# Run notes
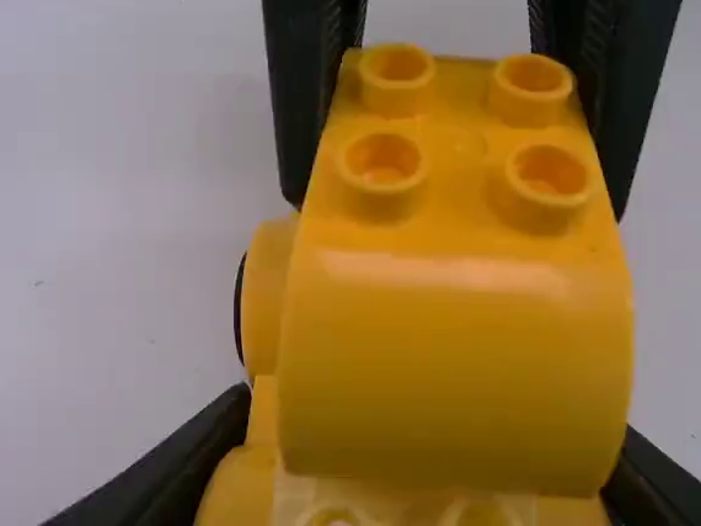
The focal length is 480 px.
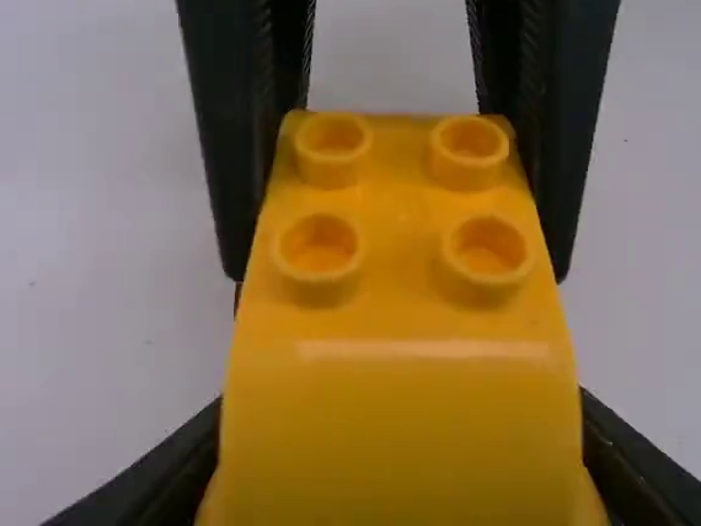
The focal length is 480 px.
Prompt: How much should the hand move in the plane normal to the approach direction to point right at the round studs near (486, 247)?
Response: 0.010 m to the right and 0.046 m up

